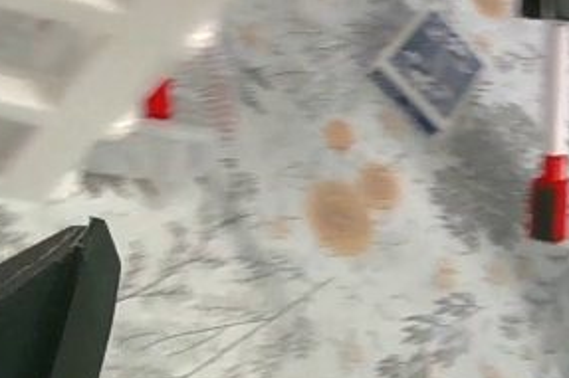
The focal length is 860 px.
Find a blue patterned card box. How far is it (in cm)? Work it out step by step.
Pixel: (427, 68)
Endpoints: (394, 38), (463, 103)
Size in pixels = √((463 - 394)² + (103 - 38)²) = 95 px
Physical size ≈ 6.4 cm
Distance = focal length · physical size / size in pixels = 860 · 6.4 / 95 = 57.9 cm
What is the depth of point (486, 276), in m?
0.537
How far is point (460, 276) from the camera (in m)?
0.523
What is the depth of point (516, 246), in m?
0.569
